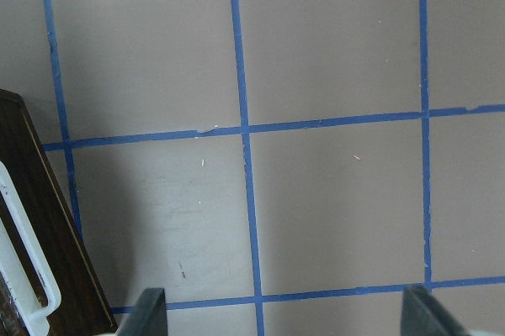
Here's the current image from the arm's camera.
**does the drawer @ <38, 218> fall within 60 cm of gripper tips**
Yes.

